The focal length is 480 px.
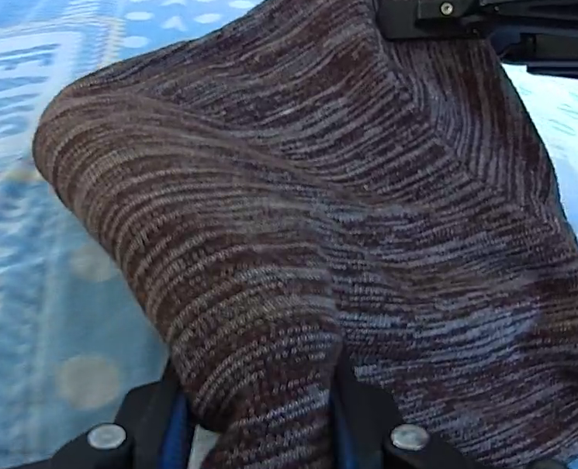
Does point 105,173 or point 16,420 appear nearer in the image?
point 105,173

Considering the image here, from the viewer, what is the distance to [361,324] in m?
0.14

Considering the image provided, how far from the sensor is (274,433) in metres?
0.09

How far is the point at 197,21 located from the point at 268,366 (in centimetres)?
51.7

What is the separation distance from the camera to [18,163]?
0.31 meters

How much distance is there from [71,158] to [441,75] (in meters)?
0.15

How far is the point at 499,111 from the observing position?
0.18m

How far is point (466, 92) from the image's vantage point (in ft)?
0.60

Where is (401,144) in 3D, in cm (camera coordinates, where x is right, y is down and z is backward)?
(4.4, -3.5, -18.1)

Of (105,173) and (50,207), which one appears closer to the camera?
(105,173)

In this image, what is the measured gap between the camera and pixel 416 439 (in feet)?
0.25

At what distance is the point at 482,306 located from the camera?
157 mm

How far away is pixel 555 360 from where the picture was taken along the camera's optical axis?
152 millimetres

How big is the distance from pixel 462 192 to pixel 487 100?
0.04 metres

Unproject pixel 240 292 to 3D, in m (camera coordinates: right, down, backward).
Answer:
(-0.010, 0.012, -0.097)

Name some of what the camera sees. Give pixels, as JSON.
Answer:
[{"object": "small brown knitted garment", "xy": [310, 226]}]

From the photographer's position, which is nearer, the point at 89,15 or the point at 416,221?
the point at 416,221

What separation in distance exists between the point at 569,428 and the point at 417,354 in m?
0.07
